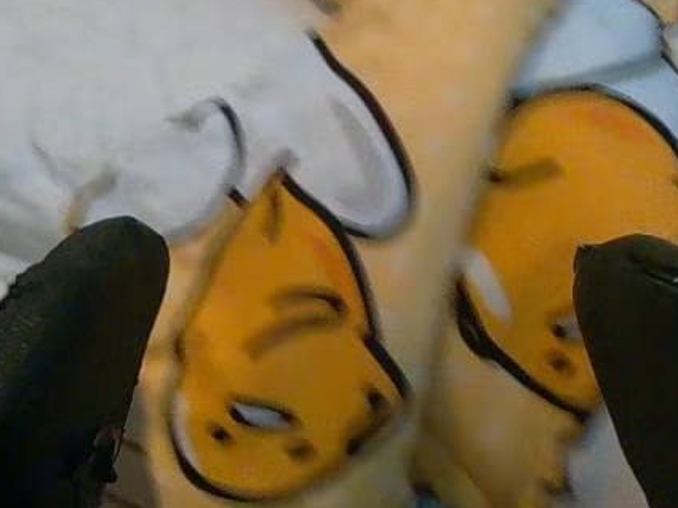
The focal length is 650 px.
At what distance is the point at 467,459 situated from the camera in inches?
10.29

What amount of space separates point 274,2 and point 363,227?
28.1cm

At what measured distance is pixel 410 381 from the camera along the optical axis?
25.7 centimetres

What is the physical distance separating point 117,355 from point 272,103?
0.266 meters

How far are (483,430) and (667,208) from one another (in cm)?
10.6

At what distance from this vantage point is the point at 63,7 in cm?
53.4

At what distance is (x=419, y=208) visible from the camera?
0.857 ft

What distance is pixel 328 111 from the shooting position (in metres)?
0.302

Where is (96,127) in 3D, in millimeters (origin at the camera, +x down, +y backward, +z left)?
(-82, -409, 156)

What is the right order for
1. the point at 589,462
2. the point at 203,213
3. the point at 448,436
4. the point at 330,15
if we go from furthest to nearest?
the point at 330,15
the point at 203,213
the point at 448,436
the point at 589,462

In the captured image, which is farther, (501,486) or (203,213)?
(203,213)

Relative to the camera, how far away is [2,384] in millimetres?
61

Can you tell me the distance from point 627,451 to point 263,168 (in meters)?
0.238

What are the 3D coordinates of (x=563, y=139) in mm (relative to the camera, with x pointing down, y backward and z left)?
(-46, -260, -89)

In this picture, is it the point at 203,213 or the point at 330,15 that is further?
the point at 330,15

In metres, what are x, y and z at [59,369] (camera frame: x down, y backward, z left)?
(0.012, -0.067, 0.029)

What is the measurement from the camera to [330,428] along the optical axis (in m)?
0.250

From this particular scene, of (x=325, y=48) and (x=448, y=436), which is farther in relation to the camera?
(x=325, y=48)

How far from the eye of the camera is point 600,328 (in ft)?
0.316

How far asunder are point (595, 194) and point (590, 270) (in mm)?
157

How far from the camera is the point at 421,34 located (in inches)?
11.86

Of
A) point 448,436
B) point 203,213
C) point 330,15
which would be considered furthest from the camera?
point 330,15

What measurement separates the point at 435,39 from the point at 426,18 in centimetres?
1.9
